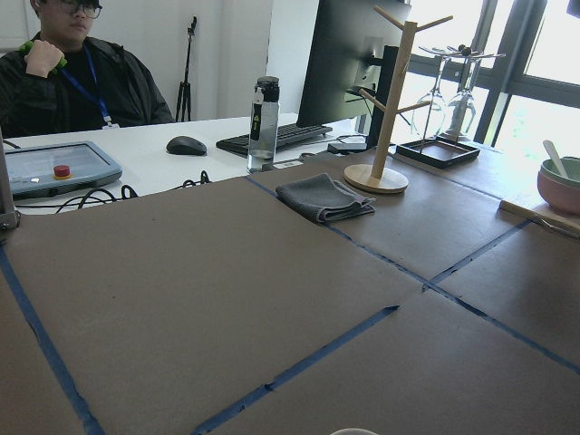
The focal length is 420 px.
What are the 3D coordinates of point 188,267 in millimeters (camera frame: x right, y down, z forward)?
(-123, 57, 506)

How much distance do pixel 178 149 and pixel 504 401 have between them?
96.9 centimetres

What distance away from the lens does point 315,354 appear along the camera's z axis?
0.402 metres

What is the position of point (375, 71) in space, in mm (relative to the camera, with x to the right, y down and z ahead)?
(235, -411, 1162)

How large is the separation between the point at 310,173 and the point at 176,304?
45.9 centimetres

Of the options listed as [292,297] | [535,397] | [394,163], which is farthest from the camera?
[394,163]

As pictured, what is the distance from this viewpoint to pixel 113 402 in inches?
12.95

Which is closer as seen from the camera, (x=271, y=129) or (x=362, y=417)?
(x=362, y=417)

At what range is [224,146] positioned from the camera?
1.213m

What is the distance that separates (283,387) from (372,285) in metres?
0.199

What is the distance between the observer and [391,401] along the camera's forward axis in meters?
0.363

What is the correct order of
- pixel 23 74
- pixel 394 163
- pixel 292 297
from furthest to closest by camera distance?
pixel 23 74
pixel 394 163
pixel 292 297

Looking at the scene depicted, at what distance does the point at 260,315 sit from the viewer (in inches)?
17.41

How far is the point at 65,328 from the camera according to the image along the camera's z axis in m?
0.393

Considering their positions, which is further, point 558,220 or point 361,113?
point 361,113

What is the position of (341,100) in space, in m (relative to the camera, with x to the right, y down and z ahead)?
(0.131, -0.309, 1.087)

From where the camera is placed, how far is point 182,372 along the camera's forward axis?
0.364m

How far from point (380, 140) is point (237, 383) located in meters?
0.549

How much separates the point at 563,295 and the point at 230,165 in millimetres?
788

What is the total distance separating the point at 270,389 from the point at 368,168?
1.947 feet

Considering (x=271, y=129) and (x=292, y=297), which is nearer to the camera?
(x=292, y=297)

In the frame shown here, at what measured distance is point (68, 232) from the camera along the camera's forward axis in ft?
1.783

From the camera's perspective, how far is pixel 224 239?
57.5 centimetres
